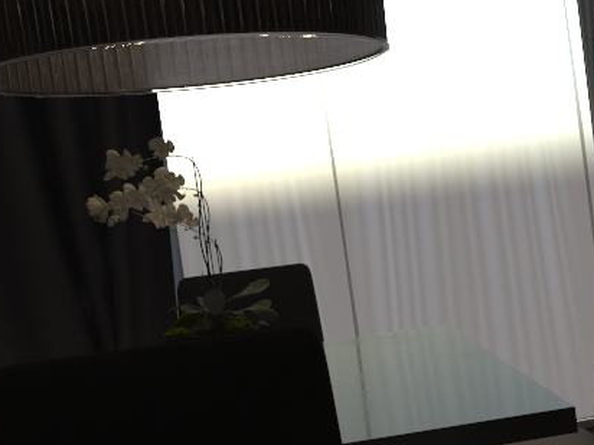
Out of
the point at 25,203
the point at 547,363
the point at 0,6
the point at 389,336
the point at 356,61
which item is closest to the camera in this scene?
the point at 0,6

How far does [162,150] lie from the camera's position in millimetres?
2363

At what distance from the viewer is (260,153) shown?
536 centimetres

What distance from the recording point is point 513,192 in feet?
18.0

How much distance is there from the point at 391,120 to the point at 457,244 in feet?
1.95

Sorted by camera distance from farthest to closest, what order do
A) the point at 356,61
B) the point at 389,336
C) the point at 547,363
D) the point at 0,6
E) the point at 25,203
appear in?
the point at 547,363
the point at 25,203
the point at 389,336
the point at 356,61
the point at 0,6

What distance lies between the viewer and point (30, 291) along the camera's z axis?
16.7 ft

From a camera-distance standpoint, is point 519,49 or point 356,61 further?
point 519,49

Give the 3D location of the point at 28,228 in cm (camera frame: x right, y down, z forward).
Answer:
(-96, 3, 508)

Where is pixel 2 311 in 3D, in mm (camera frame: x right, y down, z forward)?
(-1069, 341, 5133)

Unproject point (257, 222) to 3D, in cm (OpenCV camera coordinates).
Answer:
(-15, 0, 537)

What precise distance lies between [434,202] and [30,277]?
5.21ft

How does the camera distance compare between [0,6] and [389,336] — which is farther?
[389,336]

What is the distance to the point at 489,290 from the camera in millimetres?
5483

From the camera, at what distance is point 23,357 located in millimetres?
5129

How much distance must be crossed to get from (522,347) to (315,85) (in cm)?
142

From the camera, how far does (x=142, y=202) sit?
256 cm

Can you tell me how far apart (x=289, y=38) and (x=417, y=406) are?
74cm

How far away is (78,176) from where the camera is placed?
5.12 metres

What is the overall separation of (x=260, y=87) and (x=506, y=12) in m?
1.10

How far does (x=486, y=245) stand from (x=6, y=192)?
1892 millimetres

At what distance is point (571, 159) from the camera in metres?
5.50
